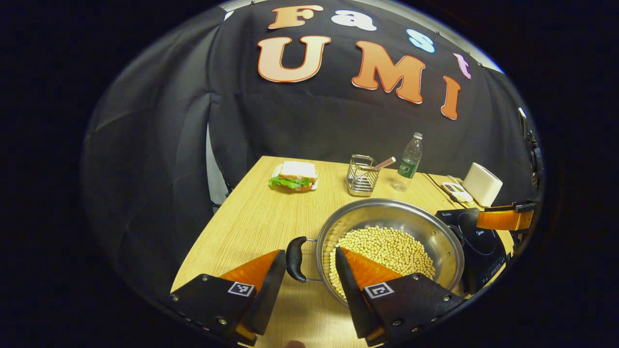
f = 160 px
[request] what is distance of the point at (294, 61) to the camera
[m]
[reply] 0.479 m.
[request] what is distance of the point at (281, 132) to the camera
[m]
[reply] 0.690 m.
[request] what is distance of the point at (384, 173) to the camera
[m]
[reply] 0.596 m.
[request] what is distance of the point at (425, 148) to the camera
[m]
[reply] 0.649 m.
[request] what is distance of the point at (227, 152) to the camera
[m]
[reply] 0.673 m.
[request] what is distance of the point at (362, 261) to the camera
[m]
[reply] 0.113 m.
